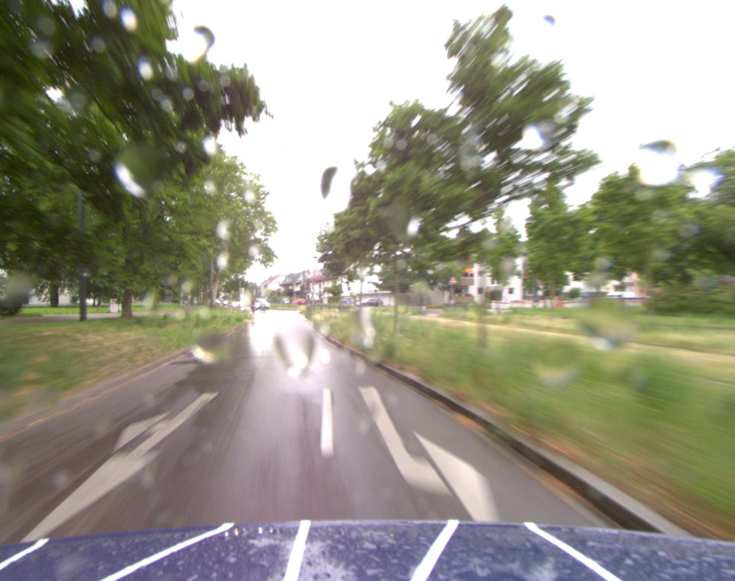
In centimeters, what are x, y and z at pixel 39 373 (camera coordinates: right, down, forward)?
(-645, 162, 765)

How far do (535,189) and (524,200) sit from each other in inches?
14.0

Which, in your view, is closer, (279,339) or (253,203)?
(279,339)

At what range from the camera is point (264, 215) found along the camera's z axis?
53726 mm

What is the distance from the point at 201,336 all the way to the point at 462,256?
39.6 feet

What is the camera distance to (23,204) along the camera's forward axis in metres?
10.4

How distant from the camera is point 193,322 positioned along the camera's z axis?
2346 cm

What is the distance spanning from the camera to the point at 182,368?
35.0 feet

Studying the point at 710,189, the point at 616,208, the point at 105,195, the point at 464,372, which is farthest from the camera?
the point at 710,189

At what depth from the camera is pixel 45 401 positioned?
6327mm

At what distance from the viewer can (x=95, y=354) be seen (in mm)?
10380

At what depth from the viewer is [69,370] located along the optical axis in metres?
7.62

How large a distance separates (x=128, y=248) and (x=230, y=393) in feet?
40.5

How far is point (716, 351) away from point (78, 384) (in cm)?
1583

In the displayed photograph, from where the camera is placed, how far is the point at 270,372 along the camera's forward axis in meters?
9.78

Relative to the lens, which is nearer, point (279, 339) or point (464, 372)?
point (464, 372)

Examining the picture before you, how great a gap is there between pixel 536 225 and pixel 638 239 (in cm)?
645

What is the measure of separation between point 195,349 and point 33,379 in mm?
7029

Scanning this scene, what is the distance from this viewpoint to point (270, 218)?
2090 inches

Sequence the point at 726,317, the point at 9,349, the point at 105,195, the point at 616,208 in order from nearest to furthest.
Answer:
the point at 9,349 < the point at 105,195 < the point at 616,208 < the point at 726,317

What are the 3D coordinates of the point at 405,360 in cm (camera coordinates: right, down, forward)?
(73, 158, 994)

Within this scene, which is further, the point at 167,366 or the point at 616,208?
the point at 616,208

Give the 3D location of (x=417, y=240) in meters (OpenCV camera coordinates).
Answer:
(1.39, -1.54, 14.20)
